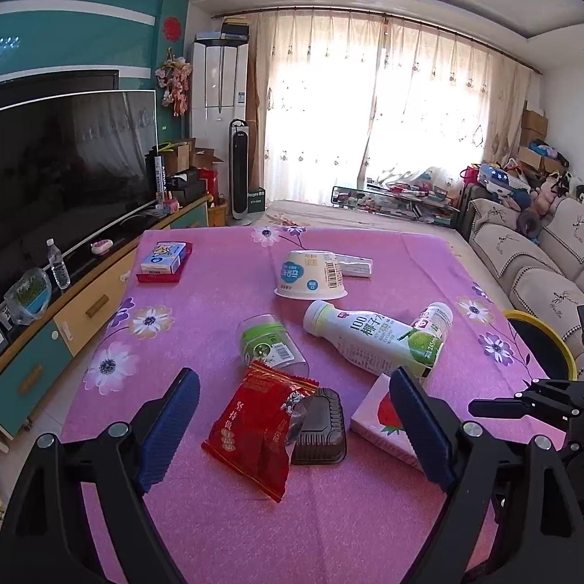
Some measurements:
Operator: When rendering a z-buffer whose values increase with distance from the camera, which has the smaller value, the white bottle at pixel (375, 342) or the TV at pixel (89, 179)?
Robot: the white bottle
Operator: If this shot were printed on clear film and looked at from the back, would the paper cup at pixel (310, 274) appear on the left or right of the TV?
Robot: left
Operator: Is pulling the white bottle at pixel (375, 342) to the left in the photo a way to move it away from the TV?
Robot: no
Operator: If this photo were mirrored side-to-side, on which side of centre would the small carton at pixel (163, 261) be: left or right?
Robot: right
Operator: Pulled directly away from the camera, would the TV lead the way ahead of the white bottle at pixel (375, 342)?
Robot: yes
